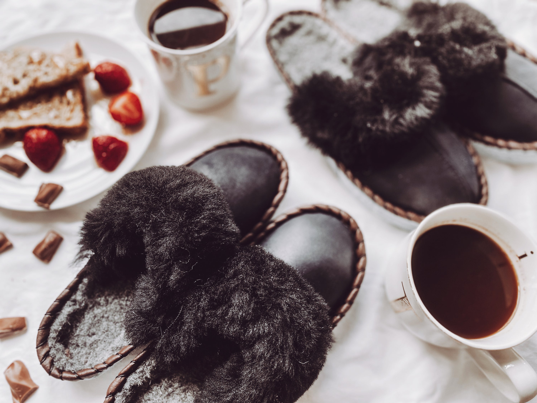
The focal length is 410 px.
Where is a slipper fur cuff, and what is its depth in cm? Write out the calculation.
Location: (157, 223)
Opposite edges: (80, 241), (228, 207)
Span in the image = √((228 − 80)² + (241 − 207)²) = 152 px
Physical span ≈ 10.8 cm
Distance from the camera = focal length × physical span ÷ span in the image = 410 × 10.8 ÷ 152 = 29.1 cm
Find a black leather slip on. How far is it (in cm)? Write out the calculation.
Location: (113, 299)
Opposite edges: (44, 367), (276, 150)
Span in the image = √((276 − 44)² + (367 − 150)²) = 318 px
Physical span ≈ 25.0 cm
Distance from the camera = focal length × physical span ÷ span in the image = 410 × 25.0 ÷ 318 = 32.2 cm
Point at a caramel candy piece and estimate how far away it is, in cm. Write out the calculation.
Location: (48, 246)
Opposite edges: (39, 259), (57, 232)
Span in the image = √((57 − 39)² + (259 − 232)²) = 32 px
Physical span ≈ 2.9 cm
Distance from the camera = focal length × physical span ÷ span in the image = 410 × 2.9 ÷ 32 = 37.2 cm
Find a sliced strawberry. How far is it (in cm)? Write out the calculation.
Location: (42, 148)
Opposite edges: (32, 129), (52, 167)
Span in the image = √((52 − 32)² + (167 − 129)²) = 43 px
Physical span ≈ 4.0 cm
Distance from the camera = focal length × physical span ÷ span in the image = 410 × 4.0 ÷ 43 = 38.1 cm
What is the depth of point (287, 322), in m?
0.277
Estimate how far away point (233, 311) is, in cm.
27.8
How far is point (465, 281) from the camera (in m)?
0.335
